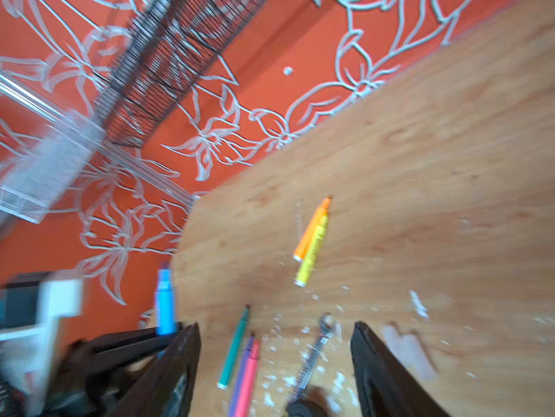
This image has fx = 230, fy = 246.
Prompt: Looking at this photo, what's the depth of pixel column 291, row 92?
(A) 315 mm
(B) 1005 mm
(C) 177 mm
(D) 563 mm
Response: (D) 563 mm

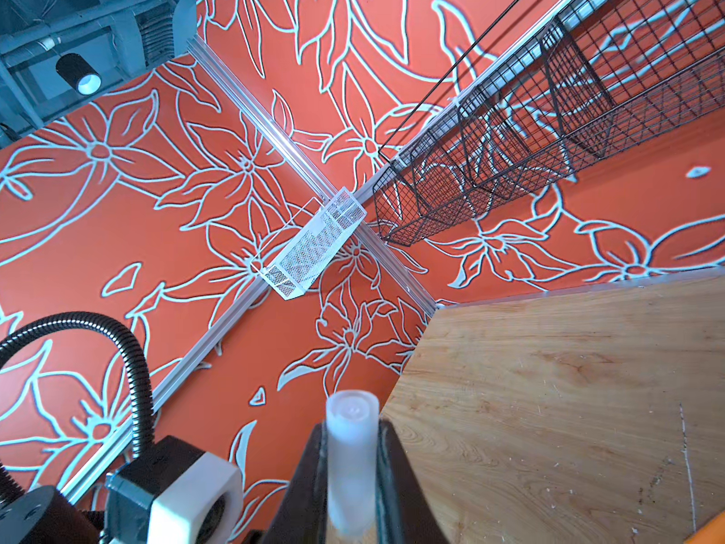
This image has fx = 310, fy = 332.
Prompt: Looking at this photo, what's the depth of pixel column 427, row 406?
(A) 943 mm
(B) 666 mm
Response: (B) 666 mm

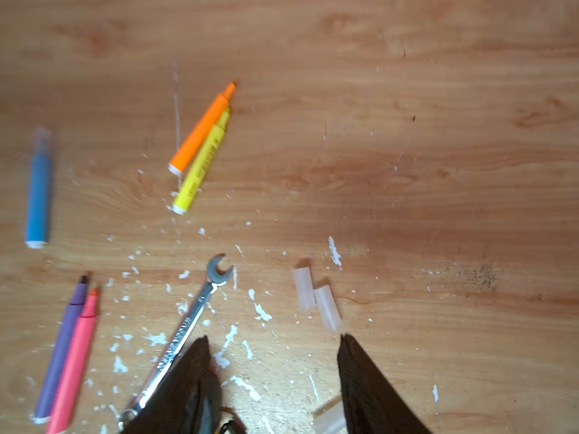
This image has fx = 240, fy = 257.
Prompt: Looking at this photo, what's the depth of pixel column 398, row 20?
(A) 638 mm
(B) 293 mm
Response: (B) 293 mm

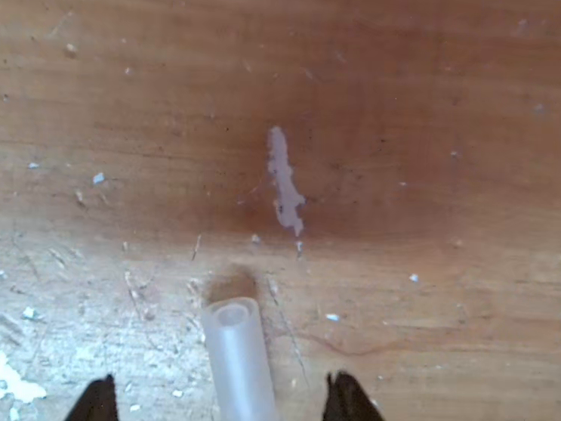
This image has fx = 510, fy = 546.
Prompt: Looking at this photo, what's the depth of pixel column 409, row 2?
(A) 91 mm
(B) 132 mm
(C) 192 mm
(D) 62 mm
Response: (B) 132 mm

